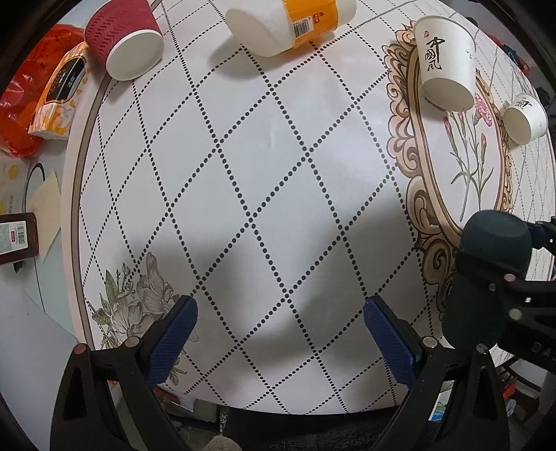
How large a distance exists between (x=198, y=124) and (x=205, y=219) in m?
0.092

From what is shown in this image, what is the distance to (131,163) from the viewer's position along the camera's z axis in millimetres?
178

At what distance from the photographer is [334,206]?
0.178m

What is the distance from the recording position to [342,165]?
174mm

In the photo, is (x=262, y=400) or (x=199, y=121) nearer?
(x=199, y=121)

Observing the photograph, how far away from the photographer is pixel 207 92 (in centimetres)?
16.8

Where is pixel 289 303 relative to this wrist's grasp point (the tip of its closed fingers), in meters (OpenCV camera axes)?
(0.009, 0.027, 0.057)

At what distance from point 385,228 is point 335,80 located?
153 mm

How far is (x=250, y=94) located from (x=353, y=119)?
99mm

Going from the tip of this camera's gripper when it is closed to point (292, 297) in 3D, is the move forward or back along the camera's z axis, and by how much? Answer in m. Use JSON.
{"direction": "forward", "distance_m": 0.056}

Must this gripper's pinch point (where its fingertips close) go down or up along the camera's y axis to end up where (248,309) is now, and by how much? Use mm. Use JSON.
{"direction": "down", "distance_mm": 35}

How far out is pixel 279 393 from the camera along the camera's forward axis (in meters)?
0.198

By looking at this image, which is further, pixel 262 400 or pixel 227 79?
pixel 262 400

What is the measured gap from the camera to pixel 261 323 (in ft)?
0.623

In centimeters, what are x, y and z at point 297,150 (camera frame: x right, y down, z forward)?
(1.5, -7.3, 17.3)

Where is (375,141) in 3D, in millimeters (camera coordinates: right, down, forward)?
(89, -87, 170)

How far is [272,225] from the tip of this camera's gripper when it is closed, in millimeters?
66

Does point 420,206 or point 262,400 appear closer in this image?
point 420,206

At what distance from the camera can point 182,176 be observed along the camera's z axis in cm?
17.8

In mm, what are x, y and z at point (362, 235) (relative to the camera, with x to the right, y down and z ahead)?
(74, 0, 179)

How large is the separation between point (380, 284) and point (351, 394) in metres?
0.149

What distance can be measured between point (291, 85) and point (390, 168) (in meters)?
0.122

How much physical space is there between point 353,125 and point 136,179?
22.0 centimetres

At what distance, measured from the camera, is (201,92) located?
16.8 centimetres

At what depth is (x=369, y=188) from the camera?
0.574ft
